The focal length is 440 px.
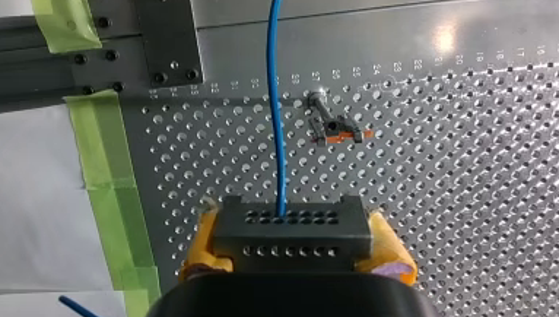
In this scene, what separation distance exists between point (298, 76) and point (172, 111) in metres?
0.129

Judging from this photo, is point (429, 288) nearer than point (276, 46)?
No

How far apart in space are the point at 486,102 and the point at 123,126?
36.4cm

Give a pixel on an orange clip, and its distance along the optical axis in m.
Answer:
(332,127), 0.326 m

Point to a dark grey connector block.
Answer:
(291, 233)

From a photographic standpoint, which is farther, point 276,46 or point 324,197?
point 324,197

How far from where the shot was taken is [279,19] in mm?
419

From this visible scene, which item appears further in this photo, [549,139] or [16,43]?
[549,139]

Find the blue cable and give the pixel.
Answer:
[273,89]

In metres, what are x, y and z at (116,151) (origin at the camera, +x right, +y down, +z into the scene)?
(-0.165, -0.007, 0.447)

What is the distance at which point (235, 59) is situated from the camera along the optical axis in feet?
1.396

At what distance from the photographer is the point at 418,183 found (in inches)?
18.31

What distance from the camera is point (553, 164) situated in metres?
0.460

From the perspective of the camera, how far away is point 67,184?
1.496 ft

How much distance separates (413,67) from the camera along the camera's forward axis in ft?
1.413

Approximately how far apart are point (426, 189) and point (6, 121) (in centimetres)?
43.2

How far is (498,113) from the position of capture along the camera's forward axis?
0.444 m

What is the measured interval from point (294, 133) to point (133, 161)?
166 mm

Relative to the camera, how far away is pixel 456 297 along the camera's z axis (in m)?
0.500

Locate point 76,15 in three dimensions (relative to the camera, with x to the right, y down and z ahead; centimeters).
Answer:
(-18.6, -13.1, 40.9)
